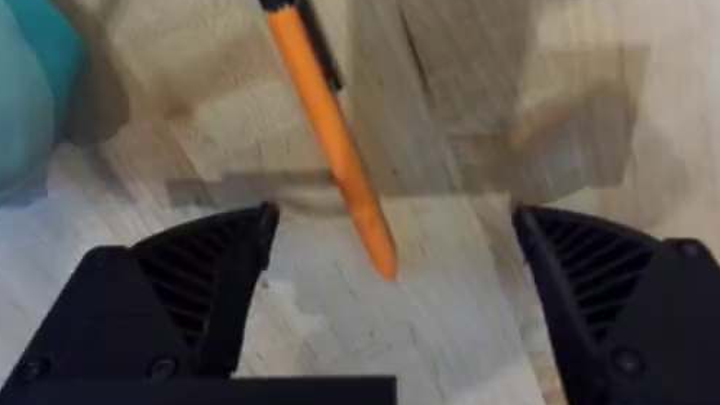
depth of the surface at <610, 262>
Estimated at 5.6 inches.
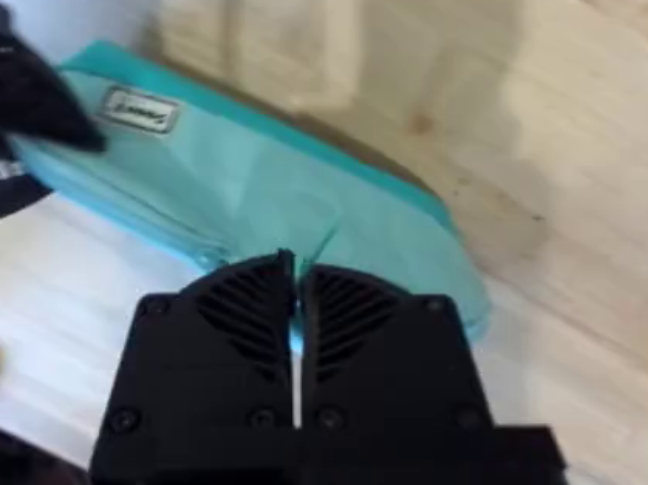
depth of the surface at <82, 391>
Estimated at 15.8 inches.
